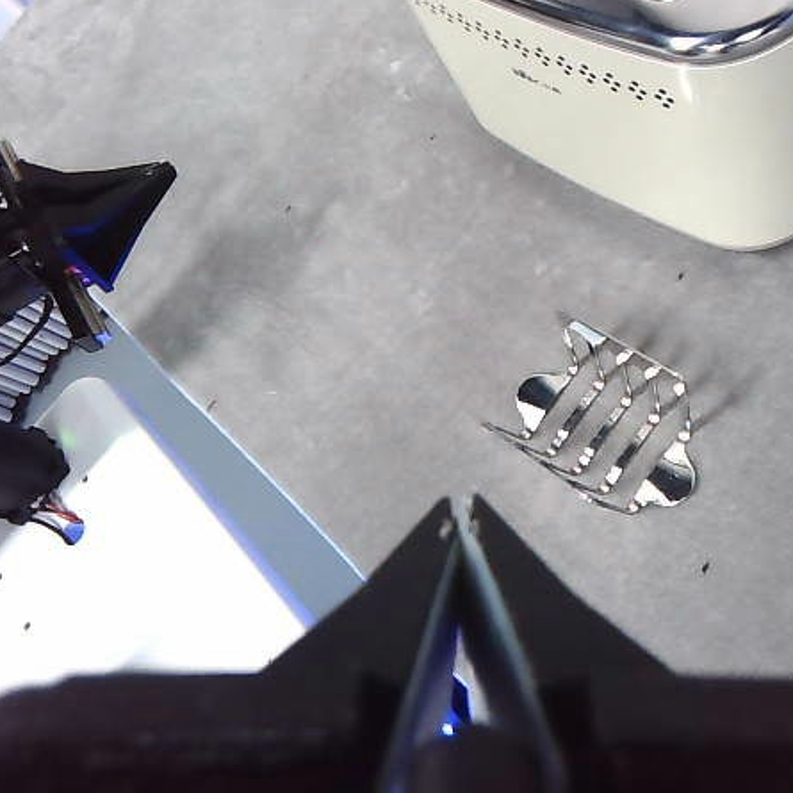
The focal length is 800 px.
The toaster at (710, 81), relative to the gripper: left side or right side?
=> right
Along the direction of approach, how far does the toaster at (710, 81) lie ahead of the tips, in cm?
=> approximately 22.6cm
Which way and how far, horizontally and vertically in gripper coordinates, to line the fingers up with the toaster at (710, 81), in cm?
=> 9.6cm right / 6.1cm up
